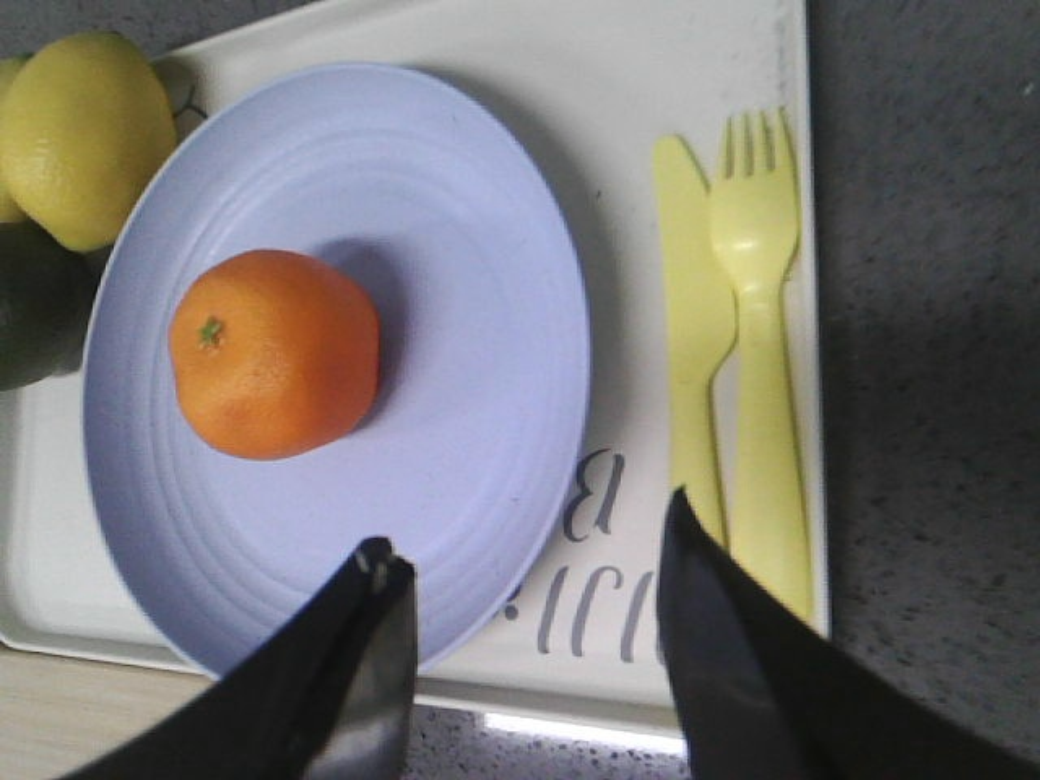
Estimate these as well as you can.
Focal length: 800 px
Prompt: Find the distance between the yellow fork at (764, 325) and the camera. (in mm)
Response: 241 mm

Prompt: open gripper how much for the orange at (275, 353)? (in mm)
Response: 69 mm

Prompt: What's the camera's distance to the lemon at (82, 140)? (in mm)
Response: 310 mm

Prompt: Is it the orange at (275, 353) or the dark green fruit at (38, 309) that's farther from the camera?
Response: the dark green fruit

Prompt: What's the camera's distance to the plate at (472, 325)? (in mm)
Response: 290 mm

